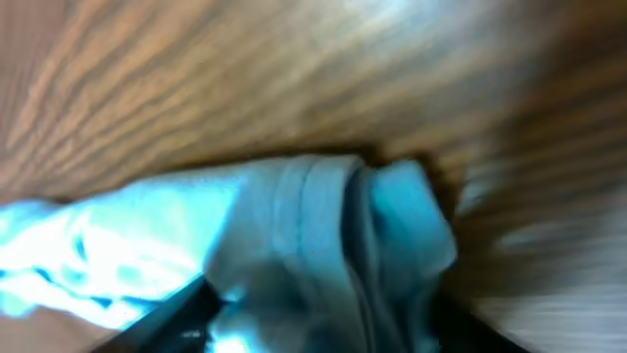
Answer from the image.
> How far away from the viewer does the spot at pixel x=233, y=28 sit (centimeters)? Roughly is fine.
Roughly 8 cm
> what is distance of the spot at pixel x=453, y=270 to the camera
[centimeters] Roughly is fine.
Roughly 9 cm
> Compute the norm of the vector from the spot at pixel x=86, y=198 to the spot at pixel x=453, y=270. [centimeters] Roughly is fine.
Roughly 18 cm
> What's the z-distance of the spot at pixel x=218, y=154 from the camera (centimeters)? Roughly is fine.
Roughly 10 cm
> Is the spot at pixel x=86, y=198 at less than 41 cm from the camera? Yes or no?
Yes
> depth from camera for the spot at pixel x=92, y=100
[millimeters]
Roughly 119 mm
